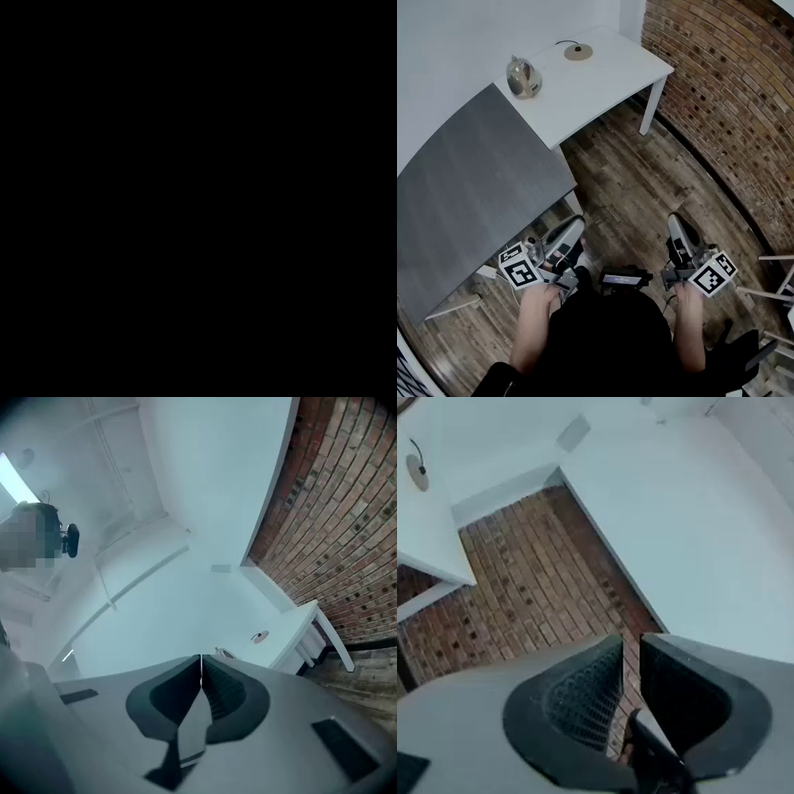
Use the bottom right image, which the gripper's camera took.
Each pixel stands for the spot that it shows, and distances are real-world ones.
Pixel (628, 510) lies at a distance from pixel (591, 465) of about 367 mm.
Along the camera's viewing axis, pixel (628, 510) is 1092 mm out.
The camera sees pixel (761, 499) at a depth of 1268 mm.
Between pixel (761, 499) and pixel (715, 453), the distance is 565 mm.
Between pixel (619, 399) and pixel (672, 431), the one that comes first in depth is pixel (619, 399).
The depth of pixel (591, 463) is 1082 mm.
